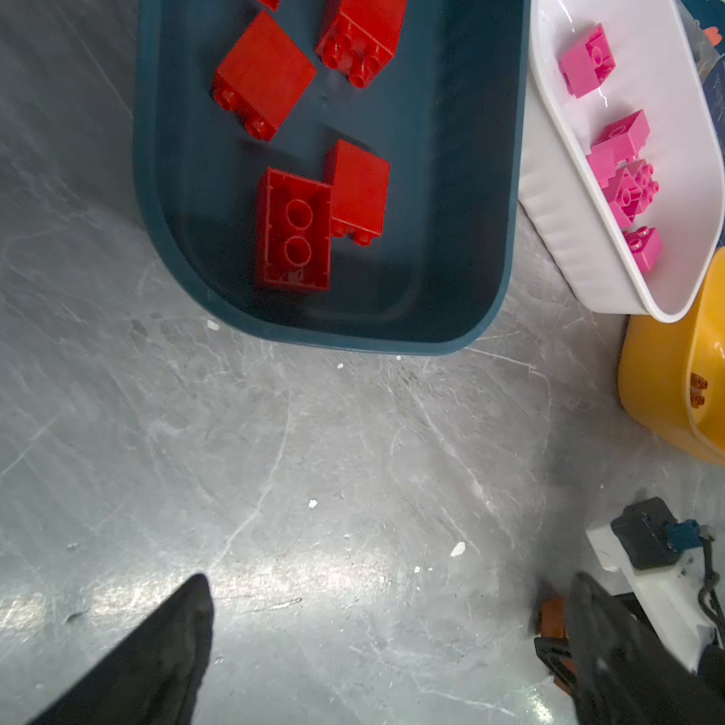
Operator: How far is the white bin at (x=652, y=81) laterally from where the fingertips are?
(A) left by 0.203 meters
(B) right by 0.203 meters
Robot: B
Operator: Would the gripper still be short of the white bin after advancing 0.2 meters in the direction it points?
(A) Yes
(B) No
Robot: A
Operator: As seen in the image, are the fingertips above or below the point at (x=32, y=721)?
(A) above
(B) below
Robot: A
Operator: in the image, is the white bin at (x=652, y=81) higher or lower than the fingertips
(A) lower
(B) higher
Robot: B
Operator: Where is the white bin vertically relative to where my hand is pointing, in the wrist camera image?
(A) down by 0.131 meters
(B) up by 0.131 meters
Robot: B
